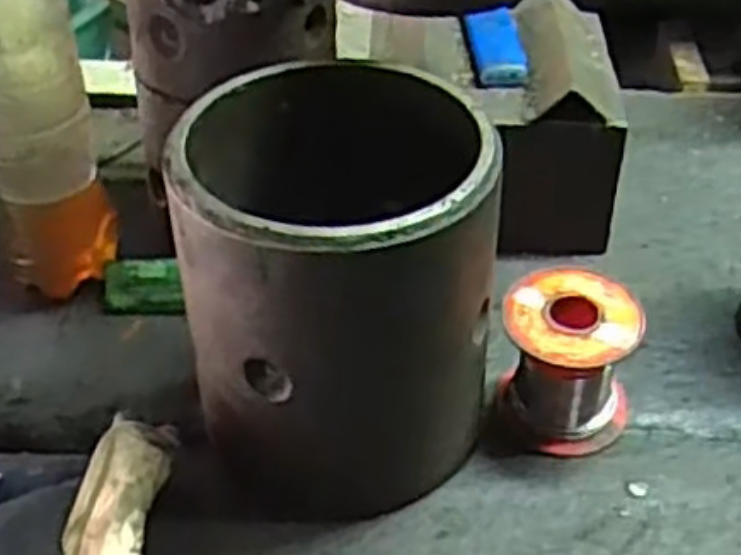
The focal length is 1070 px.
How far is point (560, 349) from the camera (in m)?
0.396
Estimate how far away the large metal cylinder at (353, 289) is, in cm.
39.6
